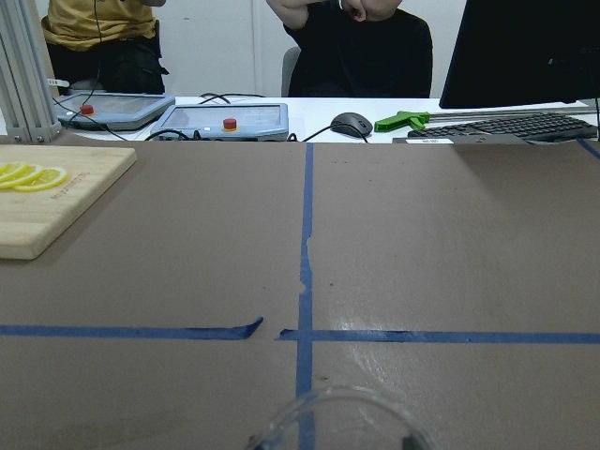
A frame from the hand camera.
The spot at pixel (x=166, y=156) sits 23.4 in from the camera.
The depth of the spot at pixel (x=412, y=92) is 57.9 in.
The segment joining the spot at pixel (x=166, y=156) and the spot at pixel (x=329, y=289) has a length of 13.9 in.
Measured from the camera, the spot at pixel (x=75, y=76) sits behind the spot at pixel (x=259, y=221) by 44.6 in.
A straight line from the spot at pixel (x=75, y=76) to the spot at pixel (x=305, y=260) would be 61.2 in long.
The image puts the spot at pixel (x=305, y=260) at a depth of 15.0 in.
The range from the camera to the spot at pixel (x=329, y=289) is 13.6 in.
